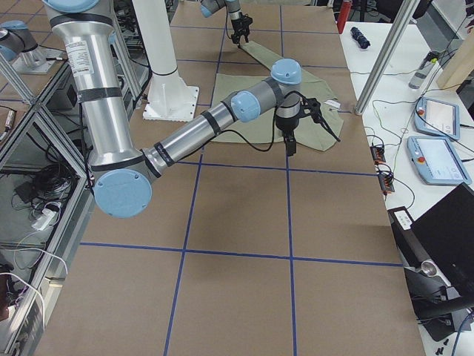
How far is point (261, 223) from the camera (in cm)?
108.7
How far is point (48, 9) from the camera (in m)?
0.52
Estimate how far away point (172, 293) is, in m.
0.94
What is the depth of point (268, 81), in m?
0.69
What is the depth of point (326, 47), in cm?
181.2
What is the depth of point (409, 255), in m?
1.09
